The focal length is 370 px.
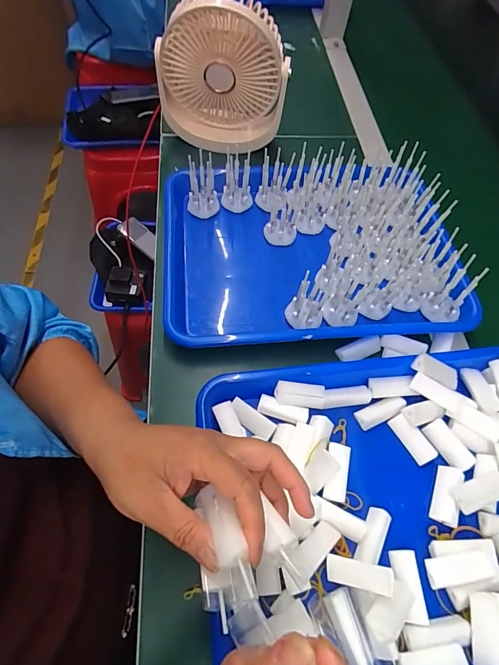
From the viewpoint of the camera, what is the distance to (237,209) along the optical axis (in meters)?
0.46

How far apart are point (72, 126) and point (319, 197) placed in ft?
2.41

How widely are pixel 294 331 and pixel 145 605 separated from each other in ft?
0.83

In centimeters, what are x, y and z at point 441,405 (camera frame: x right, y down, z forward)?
(17.6, 6.7, 34.1)

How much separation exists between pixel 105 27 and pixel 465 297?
3.619ft

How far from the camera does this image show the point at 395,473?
0.34 m

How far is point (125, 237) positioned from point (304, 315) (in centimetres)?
55.4

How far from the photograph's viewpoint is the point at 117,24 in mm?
907

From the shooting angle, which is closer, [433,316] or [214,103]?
[433,316]

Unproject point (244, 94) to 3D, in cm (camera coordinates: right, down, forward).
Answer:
(-0.6, -30.4, 46.1)

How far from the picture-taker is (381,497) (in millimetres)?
327

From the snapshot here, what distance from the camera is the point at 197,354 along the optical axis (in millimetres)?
394

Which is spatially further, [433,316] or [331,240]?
[331,240]

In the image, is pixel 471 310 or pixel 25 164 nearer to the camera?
pixel 471 310

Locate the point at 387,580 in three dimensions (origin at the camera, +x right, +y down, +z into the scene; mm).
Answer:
(96, 172, 261)

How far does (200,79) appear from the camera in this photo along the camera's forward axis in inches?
17.15

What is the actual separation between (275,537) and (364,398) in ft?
0.55

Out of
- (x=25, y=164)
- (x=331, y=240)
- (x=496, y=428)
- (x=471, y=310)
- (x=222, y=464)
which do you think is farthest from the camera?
(x=25, y=164)

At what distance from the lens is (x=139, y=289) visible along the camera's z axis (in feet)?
2.42

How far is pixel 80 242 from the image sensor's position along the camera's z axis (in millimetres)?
1443

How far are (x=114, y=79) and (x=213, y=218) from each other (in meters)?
0.90

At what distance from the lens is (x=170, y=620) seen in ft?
0.90

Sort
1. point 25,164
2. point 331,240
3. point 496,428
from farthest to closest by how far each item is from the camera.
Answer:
point 25,164
point 331,240
point 496,428
